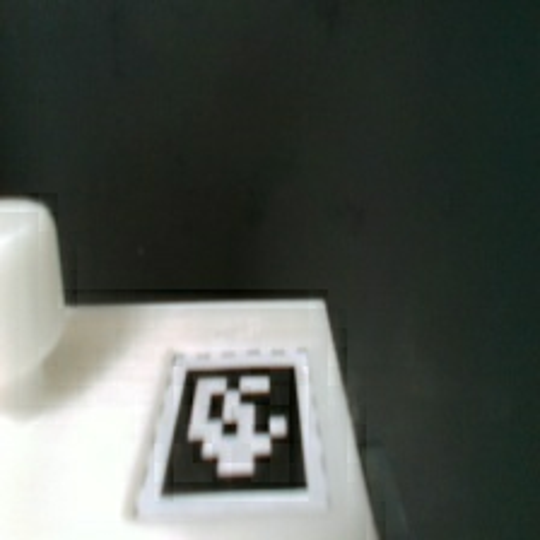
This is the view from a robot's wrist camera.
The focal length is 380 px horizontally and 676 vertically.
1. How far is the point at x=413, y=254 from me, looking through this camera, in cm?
Roughly 13.9 centimetres.
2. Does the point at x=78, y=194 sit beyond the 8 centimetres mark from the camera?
Yes.
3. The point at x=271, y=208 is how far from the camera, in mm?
It's 135 millimetres away.
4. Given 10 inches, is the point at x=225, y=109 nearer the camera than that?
Yes.
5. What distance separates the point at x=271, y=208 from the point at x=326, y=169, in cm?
They're about 2.1 centimetres apart.
